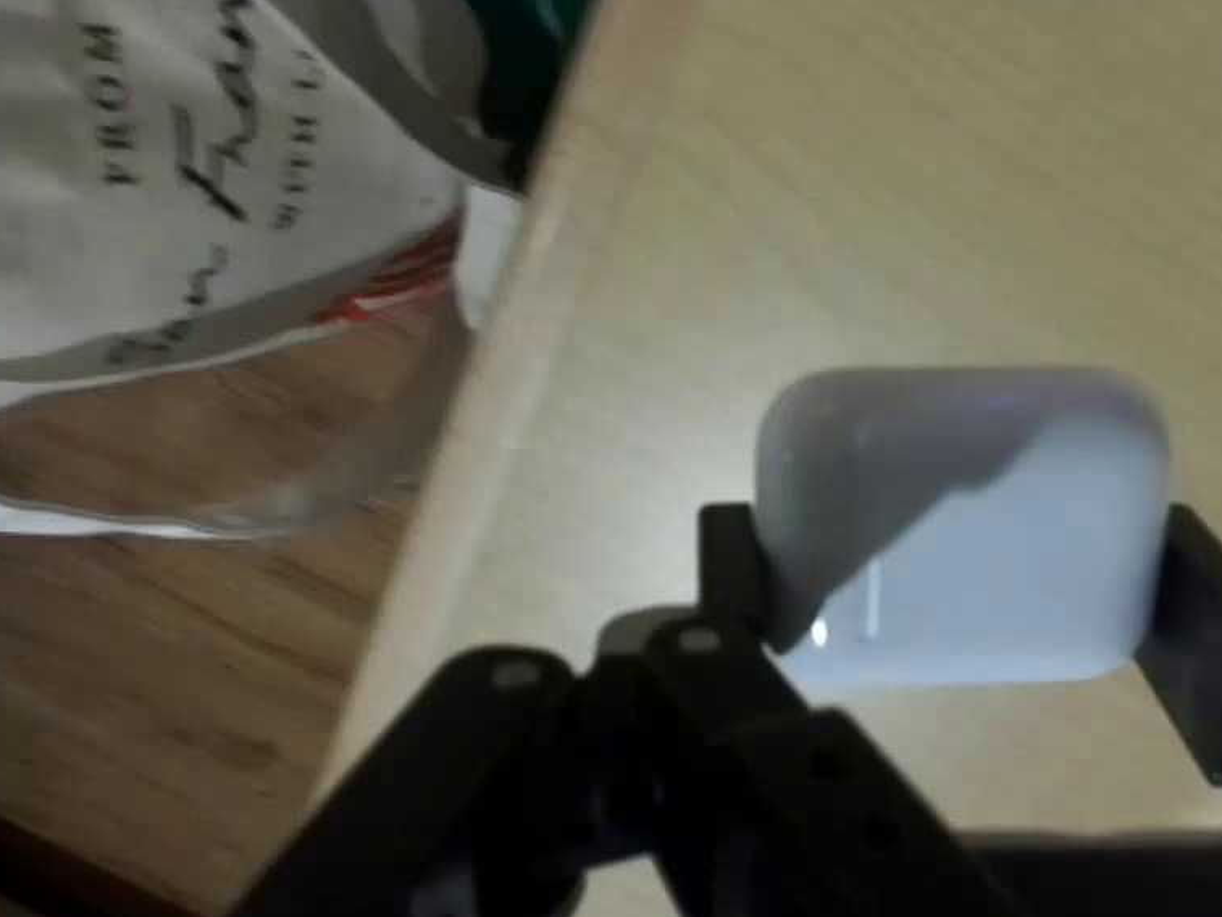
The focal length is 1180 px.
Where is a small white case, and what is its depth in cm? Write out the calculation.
Pixel: (974, 528)
Edges: (756, 534), (1166, 528)
Size in the image = sqrt((1166 - 756)**2 + (534 - 528)**2) = 410 px
Physical size ~ 5.3 cm
Distance = focal length * physical size / size in the image = 1180 * 5.3 / 410 = 15.3 cm
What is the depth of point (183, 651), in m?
1.234
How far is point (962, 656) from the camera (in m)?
0.156
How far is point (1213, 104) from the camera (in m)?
0.247
